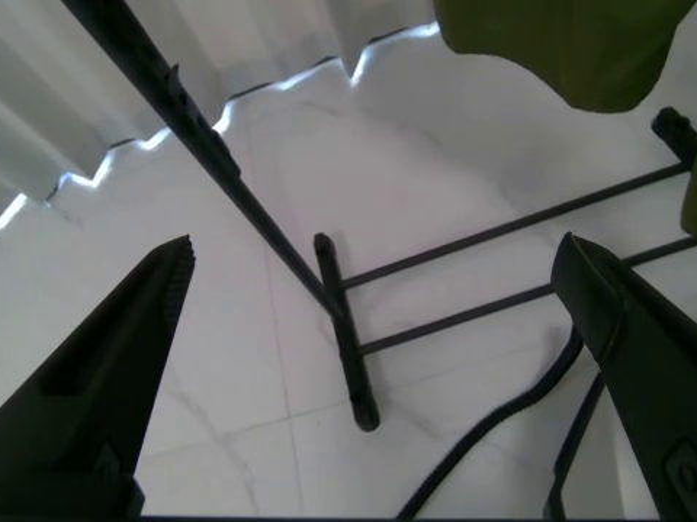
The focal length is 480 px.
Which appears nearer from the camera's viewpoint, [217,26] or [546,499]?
[546,499]

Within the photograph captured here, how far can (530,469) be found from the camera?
28.59 inches

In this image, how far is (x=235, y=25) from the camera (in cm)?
113.0

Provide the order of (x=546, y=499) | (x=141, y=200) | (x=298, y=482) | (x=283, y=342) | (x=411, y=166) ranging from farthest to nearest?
1. (x=141, y=200)
2. (x=411, y=166)
3. (x=283, y=342)
4. (x=298, y=482)
5. (x=546, y=499)

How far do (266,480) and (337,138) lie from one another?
30.17 inches

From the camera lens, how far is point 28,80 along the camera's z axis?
110.1cm

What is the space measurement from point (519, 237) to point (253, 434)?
621 millimetres

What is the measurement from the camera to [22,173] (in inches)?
49.25

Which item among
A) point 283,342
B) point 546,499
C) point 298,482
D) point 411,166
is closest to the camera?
point 546,499

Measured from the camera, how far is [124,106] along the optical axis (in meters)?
1.23

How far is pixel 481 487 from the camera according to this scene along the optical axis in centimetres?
73.2

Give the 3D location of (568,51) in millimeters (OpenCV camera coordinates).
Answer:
(211, -202, 457)

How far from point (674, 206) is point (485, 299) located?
0.37 metres

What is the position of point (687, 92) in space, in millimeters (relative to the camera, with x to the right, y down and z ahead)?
(676, -338, 953)

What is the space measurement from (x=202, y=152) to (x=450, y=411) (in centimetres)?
58.1

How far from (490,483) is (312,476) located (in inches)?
11.41

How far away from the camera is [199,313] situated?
1.01 m

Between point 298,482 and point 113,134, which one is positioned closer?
point 298,482

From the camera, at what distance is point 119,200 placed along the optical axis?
1.24 meters

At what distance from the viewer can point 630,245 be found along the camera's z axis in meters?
0.84

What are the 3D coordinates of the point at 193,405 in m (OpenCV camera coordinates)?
(-0.305, 0.286, 0.918)

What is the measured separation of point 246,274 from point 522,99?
28.52 inches

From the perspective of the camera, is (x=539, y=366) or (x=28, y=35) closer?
(x=539, y=366)
